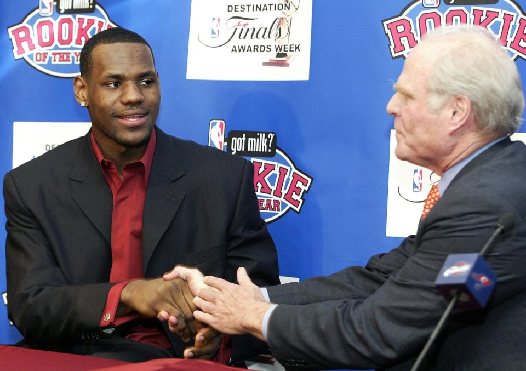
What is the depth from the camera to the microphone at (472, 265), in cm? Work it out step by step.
Edges: (505, 214), (466, 309)
Physical size across the view ≈ 15.6 cm
Size in pixels = √((505 − 466)² + (309 − 214)²) = 103 px
Focal length ≈ 1410 px
Distance = focal length × physical size / size in pixels = 1410 × 15.6 / 103 = 213.6 cm
